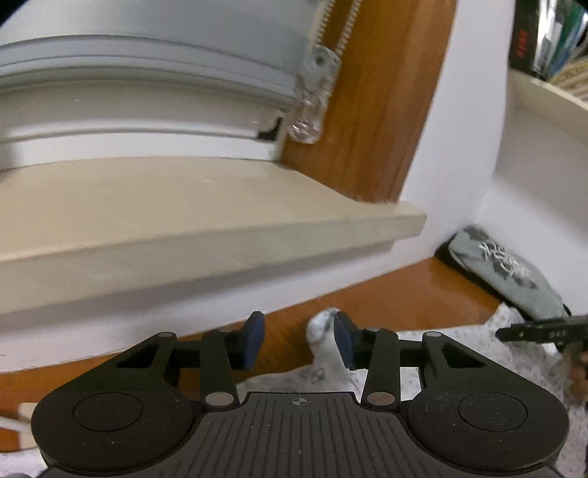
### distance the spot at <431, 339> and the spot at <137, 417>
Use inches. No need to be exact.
4

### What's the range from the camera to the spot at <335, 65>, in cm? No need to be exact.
19

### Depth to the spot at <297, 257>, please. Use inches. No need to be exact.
7

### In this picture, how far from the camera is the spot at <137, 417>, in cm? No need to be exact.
5

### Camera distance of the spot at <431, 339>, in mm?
92

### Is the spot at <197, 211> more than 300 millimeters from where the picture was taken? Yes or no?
no

